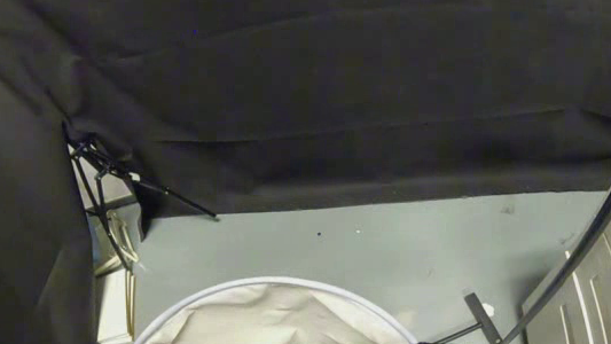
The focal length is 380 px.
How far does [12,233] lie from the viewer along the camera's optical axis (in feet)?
2.366

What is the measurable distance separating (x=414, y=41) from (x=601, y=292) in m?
0.641

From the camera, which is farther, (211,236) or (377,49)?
(211,236)

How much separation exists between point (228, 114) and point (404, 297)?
2.279 feet

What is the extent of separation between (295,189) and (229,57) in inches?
18.95

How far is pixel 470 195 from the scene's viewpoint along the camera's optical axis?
1054 millimetres

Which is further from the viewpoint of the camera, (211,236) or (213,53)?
(211,236)

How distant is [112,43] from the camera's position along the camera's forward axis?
0.689 metres

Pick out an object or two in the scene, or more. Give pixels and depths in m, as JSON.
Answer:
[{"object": "white hamper", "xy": [217, 343], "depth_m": 0.434}]

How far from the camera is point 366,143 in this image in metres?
0.928

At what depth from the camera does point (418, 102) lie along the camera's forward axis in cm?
82.1

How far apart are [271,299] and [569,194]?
1.091 m

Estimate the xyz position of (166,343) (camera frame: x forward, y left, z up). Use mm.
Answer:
(416, 192, -256)

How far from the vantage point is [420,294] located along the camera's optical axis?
2.893 feet

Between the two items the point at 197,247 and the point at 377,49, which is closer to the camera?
the point at 377,49

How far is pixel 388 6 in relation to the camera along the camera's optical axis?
64.0 cm

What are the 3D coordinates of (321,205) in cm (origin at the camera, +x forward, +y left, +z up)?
(109.5, -4.9, -11.5)

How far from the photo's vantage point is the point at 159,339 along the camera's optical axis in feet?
1.353
